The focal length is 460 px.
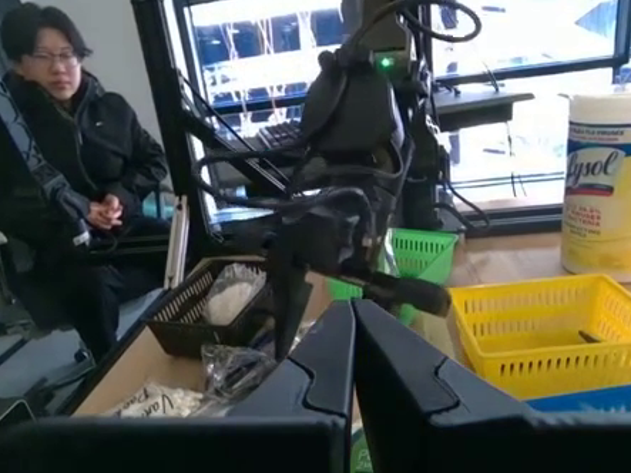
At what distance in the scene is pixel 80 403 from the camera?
0.44 m

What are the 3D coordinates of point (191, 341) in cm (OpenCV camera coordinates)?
(-12.9, 10.9, 48.1)

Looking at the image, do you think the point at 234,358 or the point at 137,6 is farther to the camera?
the point at 137,6

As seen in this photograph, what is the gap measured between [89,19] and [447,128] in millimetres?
2435

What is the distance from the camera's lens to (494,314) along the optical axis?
17.59 inches

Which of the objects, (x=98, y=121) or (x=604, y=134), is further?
(x=98, y=121)

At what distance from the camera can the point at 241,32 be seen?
325.2cm

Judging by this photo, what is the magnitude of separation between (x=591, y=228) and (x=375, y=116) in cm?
35.5

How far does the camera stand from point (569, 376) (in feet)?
1.17

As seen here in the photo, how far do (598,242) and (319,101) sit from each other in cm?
38.9

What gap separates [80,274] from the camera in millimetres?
1342

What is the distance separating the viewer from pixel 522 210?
0.72m

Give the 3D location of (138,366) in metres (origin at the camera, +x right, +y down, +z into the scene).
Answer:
(-0.188, 0.139, 0.490)

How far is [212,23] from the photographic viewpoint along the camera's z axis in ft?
10.69

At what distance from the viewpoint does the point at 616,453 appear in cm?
3.5

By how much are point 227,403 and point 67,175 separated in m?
1.27

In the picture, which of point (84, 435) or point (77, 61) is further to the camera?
point (77, 61)

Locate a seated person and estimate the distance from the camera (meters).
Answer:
[63, 108], 1.356 meters
